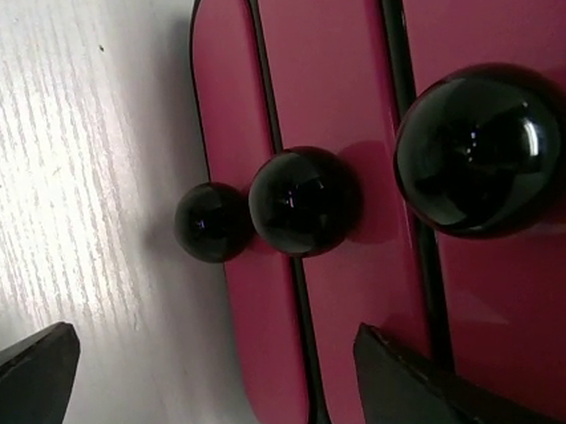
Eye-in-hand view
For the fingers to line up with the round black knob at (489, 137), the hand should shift 45 mm to the right.
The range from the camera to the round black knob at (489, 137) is 80 mm.
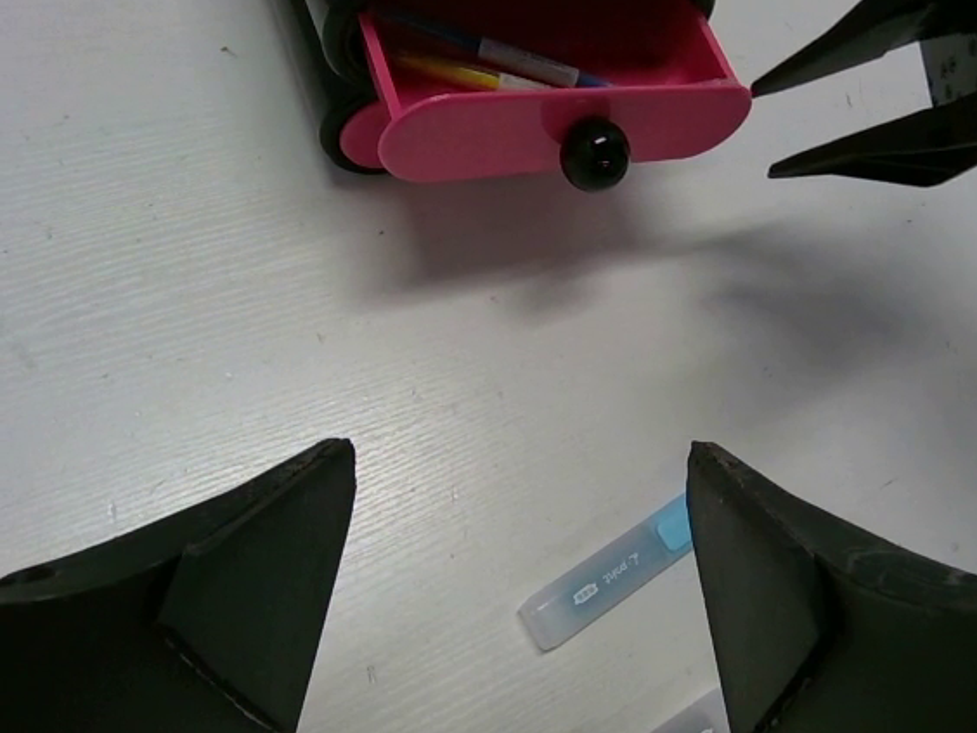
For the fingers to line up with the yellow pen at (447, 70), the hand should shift 38 mm to the left.
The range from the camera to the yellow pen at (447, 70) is 304 mm.
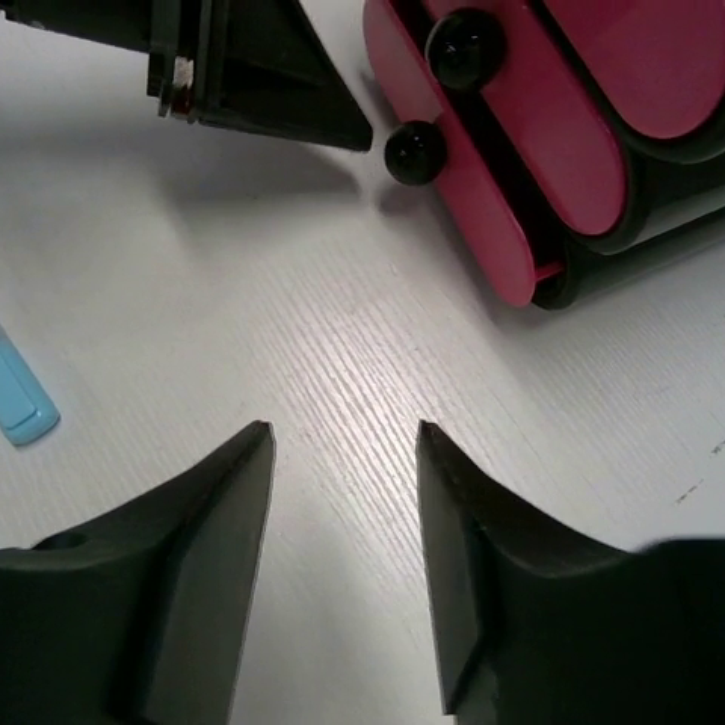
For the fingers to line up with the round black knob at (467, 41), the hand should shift 43 mm to the right.
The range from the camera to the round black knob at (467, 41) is 223 mm.
